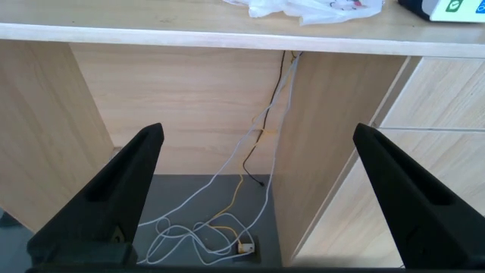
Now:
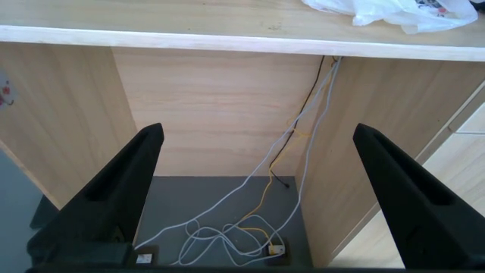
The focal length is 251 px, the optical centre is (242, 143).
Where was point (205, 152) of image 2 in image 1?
[177, 150]
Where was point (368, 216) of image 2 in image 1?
[319, 214]
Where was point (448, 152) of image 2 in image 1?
hidden
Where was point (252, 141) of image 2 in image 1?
[223, 139]
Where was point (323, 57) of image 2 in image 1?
[283, 53]
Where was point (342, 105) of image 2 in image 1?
[301, 102]
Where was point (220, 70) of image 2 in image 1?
[181, 68]
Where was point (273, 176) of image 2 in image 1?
[247, 174]
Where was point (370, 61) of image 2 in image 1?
[321, 57]
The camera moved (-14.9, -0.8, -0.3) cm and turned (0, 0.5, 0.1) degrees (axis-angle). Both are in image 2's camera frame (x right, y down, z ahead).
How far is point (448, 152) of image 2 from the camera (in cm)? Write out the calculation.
In image 1: hidden, so can't triangulate
Depth by eye ≈ 50.6 cm
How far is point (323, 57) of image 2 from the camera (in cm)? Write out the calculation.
In image 1: (283, 53)
Lens distortion: small
With the camera's turn undone = (283, 53) rotated by (0, -0.5, -0.1) degrees = (281, 53)
Disparity in x = 281 - 323 = -42 px
Pixels from centre = 281 - 242 = 39 px
Depth = (focal length * move right - pixels from centre * move ahead) / disparity = (251 * (-14.9) - 39 * (-0.3)) / (-42) = (-3739.9 - (-11.7)) / (-42) = -3728.2 / (-42) = 88.8 cm
